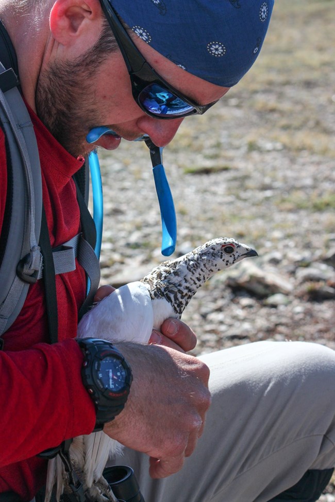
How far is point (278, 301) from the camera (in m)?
4.551
